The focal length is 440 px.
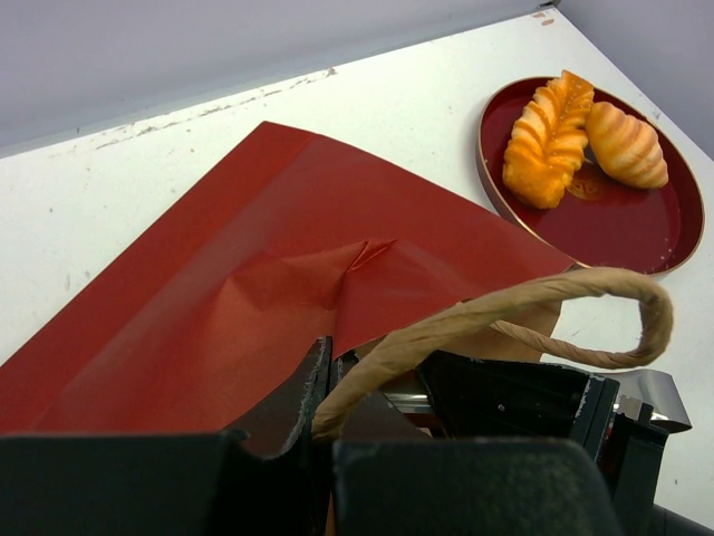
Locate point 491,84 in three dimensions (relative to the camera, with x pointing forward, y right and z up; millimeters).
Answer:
(597, 176, 258)

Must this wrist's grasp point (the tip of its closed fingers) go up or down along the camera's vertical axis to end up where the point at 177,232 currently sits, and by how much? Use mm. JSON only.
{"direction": "up", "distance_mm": 58}

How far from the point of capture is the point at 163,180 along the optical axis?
0.429 meters

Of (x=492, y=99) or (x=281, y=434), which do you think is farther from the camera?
(x=492, y=99)

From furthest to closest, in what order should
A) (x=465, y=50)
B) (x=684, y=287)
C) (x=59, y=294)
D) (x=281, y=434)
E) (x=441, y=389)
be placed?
1. (x=465, y=50)
2. (x=684, y=287)
3. (x=59, y=294)
4. (x=441, y=389)
5. (x=281, y=434)

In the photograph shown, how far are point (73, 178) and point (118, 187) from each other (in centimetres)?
4.3

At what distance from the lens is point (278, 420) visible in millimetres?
80

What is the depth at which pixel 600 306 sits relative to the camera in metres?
0.470

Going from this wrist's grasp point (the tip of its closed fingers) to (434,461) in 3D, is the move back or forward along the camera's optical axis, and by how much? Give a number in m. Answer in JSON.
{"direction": "back", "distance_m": 0.116}

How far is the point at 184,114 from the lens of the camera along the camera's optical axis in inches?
18.53

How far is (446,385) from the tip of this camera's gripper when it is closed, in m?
0.055

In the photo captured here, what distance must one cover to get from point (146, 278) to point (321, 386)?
0.984 feet

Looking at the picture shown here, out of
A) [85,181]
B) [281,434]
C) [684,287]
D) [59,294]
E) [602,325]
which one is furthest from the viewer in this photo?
[684,287]

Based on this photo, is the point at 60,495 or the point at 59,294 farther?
the point at 59,294

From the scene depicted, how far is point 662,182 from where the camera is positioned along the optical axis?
53.9cm

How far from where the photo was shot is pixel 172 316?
306mm

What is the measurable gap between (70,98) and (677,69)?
816mm

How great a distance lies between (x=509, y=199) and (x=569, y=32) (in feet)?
1.290

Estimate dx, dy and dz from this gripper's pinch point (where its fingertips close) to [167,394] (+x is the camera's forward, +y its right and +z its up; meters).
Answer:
(0.124, -0.115, -0.053)

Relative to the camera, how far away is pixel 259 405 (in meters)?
0.088

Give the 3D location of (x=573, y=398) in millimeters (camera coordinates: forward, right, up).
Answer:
(161, 78, -47)

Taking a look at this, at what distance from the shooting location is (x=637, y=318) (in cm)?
47.2

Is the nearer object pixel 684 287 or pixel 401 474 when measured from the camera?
pixel 401 474

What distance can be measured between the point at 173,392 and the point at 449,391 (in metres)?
0.184

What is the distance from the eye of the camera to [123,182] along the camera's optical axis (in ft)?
1.378

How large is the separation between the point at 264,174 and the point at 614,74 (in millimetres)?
588

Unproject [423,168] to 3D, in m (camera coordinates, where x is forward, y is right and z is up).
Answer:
(0.504, 0.068, 0.120)
